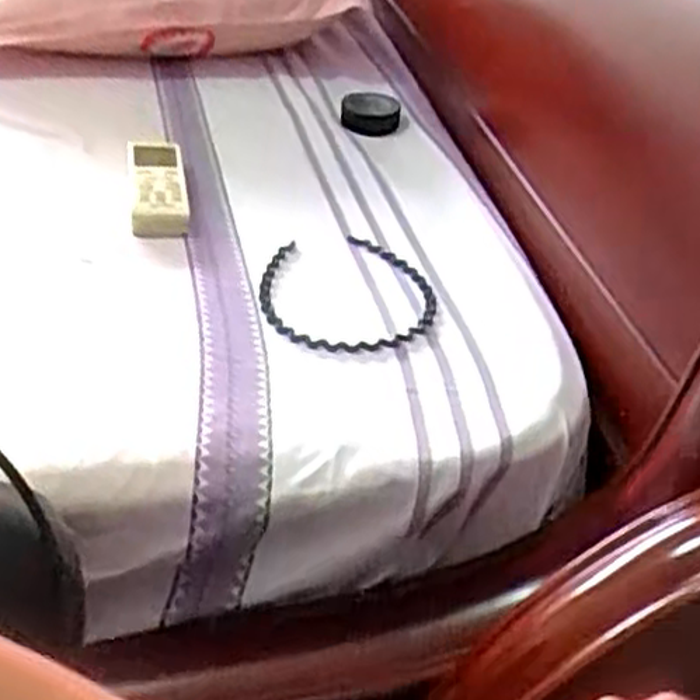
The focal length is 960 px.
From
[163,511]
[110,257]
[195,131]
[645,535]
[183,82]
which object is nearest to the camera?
[645,535]

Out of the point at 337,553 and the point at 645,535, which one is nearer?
the point at 645,535

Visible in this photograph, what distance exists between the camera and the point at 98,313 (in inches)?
26.89

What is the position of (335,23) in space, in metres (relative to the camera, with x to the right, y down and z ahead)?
(-0.016, -0.368, 1.065)

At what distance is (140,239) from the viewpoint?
70.8 centimetres

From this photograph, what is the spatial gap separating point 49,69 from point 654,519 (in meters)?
0.760

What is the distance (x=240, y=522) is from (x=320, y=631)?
0.100 metres

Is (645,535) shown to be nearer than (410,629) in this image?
Yes

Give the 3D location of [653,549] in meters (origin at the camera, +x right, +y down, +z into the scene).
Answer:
(0.139, 0.091, 0.445)

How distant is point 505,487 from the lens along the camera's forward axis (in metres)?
0.572

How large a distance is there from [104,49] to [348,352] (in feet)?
1.921

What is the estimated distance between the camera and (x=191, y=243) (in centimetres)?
70.6

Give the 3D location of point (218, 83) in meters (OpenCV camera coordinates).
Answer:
(-0.136, -0.274, 0.976)

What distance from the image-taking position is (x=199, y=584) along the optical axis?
21.20 inches

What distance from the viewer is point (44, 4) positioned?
3.517 feet

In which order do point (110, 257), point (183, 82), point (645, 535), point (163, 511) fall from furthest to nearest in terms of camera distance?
point (183, 82) > point (110, 257) > point (163, 511) > point (645, 535)

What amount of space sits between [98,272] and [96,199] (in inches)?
3.59

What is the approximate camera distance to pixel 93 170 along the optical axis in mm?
763

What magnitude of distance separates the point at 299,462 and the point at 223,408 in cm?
5.9

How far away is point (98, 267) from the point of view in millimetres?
672

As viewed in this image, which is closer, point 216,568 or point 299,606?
point 216,568

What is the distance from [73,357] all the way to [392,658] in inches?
12.73

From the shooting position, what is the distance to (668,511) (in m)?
0.450
